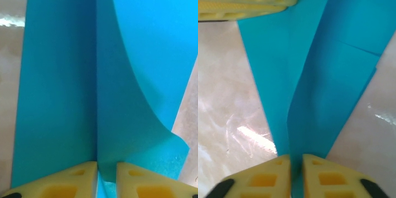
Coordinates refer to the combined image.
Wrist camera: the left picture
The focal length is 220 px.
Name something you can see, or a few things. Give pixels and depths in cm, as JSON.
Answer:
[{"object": "sheet", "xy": [142, 69], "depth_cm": 9.2}]

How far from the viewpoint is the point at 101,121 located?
0.088 meters

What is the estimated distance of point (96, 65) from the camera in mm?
76

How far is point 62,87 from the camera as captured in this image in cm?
6.8

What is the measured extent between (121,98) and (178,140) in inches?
3.26

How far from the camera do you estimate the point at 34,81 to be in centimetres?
6.1

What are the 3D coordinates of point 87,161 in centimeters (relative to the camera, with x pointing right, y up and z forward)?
(-0.5, -2.5, 9.0)

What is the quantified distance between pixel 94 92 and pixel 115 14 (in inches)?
1.12

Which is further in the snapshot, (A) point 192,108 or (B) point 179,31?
(A) point 192,108

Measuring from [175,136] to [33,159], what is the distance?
0.103 metres

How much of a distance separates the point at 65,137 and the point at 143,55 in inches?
1.79

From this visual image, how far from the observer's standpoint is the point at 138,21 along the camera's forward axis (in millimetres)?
80

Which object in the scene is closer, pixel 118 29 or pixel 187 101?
pixel 118 29

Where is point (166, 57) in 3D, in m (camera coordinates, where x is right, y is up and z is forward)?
(0.032, 0.020, 0.101)

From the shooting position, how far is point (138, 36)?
0.272 ft

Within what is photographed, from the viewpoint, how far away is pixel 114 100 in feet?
0.287

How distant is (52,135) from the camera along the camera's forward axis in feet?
0.240

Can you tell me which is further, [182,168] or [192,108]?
[182,168]
